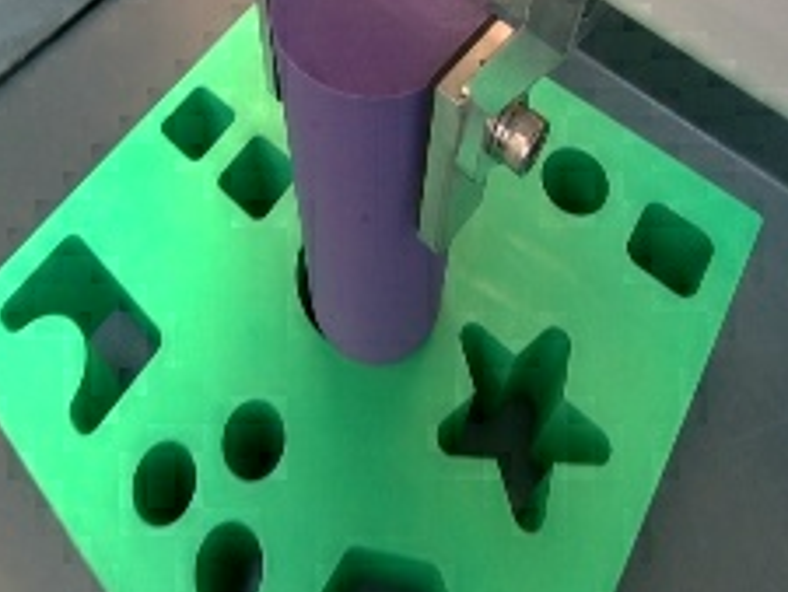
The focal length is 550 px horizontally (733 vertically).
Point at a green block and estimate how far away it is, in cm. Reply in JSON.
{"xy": [225, 474], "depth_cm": 18.2}
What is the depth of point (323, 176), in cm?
13.2
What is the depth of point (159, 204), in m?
0.230
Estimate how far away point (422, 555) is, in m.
0.168
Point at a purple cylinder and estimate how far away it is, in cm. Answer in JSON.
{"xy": [369, 8], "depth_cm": 12.0}
